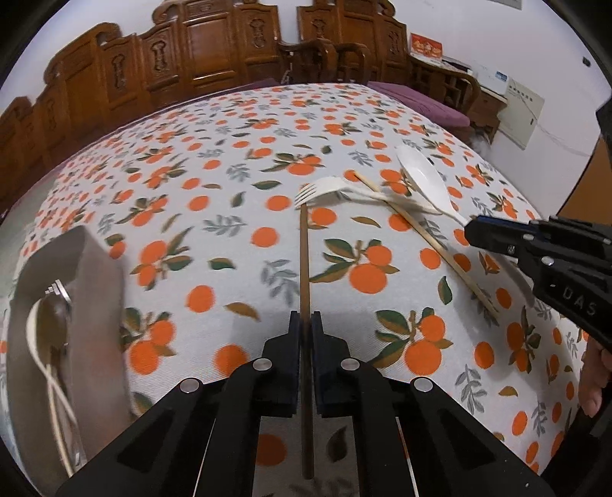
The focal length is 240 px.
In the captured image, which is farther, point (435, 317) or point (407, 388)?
point (435, 317)

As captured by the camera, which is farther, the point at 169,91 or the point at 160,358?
the point at 169,91

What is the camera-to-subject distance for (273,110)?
35.2cm

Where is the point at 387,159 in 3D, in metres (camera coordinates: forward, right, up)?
(0.259, 0.101, 0.124)

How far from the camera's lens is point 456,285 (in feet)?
0.518

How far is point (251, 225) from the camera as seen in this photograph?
18.8 centimetres

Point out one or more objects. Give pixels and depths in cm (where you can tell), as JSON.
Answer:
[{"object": "brown chopstick", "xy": [304, 268], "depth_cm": 16.3}, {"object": "white fork", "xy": [325, 188], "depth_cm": 20.1}, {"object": "metal utensil holder", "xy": [91, 290]}]

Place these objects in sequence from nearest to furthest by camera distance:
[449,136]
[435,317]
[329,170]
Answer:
[435,317] → [329,170] → [449,136]

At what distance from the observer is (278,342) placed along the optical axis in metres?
0.095

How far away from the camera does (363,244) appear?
17.9cm

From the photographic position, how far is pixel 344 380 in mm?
75

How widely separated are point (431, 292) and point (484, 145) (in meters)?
1.696

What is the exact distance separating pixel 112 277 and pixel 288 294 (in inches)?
5.48

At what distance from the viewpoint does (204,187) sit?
0.717 feet

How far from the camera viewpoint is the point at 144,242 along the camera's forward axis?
0.577ft

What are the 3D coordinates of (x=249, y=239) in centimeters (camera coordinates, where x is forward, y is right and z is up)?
(17.9, -4.3, 1.6)

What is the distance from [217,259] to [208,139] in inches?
8.77

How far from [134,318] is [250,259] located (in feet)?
0.334
